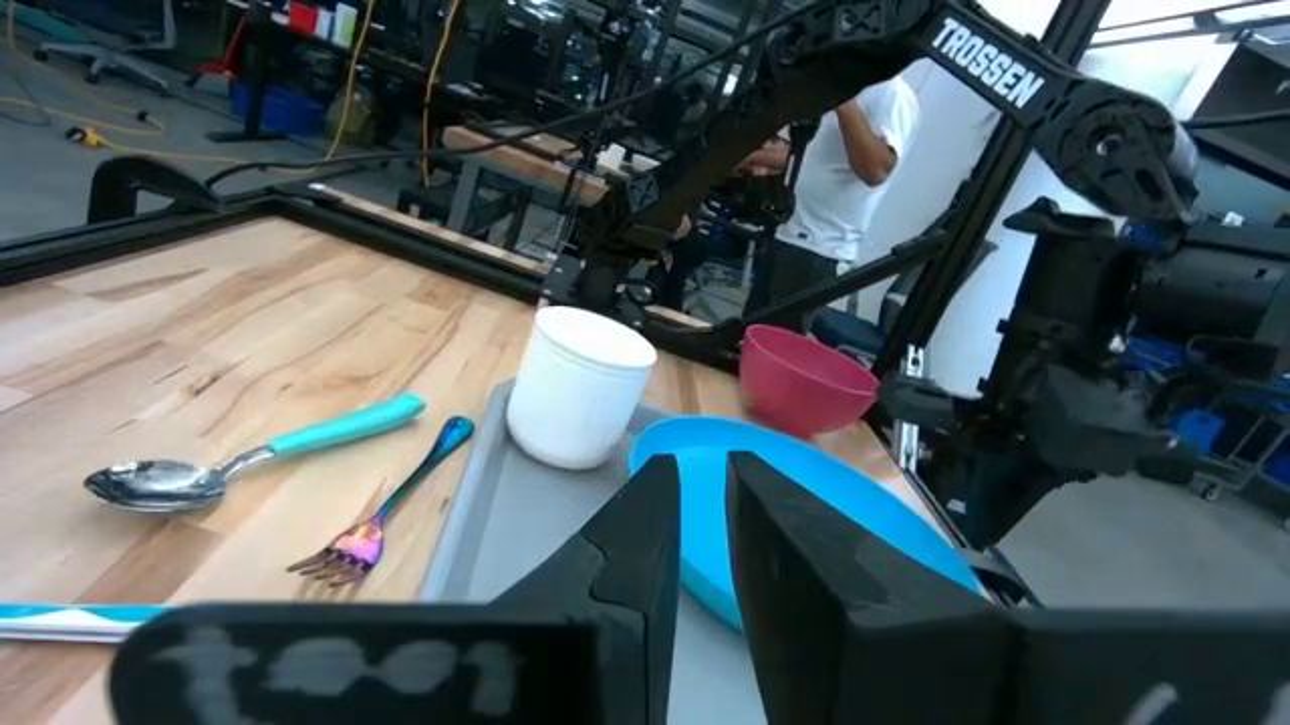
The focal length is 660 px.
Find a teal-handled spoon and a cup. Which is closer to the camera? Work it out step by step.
Teal-handled spoon: at (158, 486), depth ≈ 28.7 cm
Cup: at (589, 355), depth ≈ 41.4 cm
Compare the depths: 28.7 < 41.4
Closer to the camera: teal-handled spoon
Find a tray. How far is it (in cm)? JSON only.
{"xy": [527, 502], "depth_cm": 40.3}
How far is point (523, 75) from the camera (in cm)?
336.4
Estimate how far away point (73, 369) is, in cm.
36.7
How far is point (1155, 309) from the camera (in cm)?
34.9
